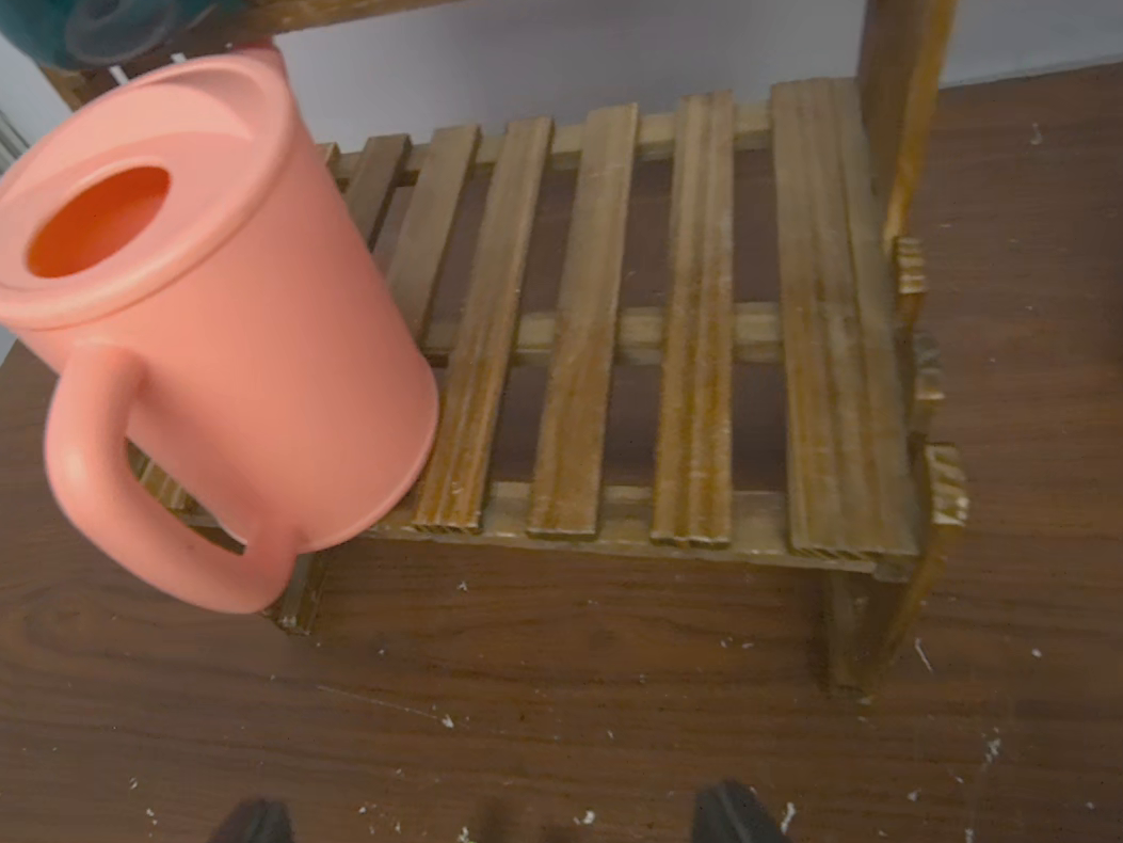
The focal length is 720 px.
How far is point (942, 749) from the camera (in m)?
0.296
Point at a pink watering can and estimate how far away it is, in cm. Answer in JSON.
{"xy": [169, 259], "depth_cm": 16.5}
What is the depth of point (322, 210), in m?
0.194
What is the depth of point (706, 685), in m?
0.336
